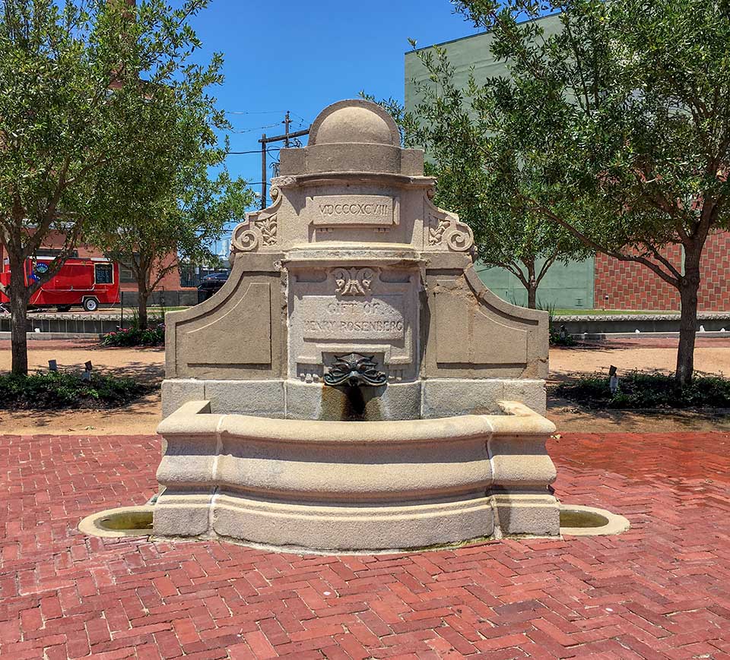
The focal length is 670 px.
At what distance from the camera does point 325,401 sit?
21.3 ft

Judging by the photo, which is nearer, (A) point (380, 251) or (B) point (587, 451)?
(A) point (380, 251)

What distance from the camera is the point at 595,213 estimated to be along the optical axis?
12789mm

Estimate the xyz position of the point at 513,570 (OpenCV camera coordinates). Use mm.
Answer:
(1049, 1700, 4707)

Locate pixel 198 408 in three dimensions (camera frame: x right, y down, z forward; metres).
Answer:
(-1.49, 0.71, 5.95)

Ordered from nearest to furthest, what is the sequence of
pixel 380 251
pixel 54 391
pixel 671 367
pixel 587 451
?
pixel 380 251, pixel 587 451, pixel 54 391, pixel 671 367

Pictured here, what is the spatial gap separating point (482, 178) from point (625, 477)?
22.3 feet

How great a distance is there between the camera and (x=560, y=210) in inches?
490

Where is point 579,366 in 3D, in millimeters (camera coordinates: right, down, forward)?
(5533, 943, 17250)

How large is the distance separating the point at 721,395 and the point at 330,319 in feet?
27.5

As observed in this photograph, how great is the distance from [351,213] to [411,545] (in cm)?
305

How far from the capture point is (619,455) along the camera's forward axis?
8.24 meters

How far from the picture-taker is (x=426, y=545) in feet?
16.7

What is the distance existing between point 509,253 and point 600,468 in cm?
1348

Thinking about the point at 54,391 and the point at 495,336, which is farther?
the point at 54,391

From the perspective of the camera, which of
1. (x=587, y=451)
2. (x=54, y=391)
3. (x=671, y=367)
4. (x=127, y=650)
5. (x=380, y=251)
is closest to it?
(x=127, y=650)

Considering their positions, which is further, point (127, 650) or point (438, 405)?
point (438, 405)

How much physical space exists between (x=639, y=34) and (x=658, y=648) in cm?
882

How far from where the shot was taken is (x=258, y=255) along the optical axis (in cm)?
655

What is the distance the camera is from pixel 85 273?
33812 millimetres

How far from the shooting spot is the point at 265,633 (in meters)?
3.86

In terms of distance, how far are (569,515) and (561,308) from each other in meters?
31.0

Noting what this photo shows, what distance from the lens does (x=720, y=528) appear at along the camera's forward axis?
560 centimetres
